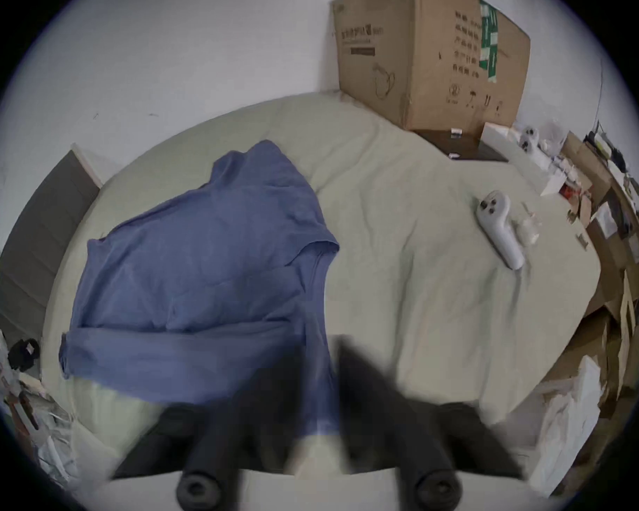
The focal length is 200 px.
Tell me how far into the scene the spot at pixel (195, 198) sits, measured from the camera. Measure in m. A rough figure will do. 0.27m
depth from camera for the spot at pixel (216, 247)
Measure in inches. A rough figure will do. 9in
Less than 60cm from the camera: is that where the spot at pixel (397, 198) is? yes
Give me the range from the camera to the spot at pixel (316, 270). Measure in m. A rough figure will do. 0.21m
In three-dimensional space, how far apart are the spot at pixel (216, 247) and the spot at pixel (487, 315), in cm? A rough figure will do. 34cm
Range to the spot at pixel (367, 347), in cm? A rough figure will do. 18cm
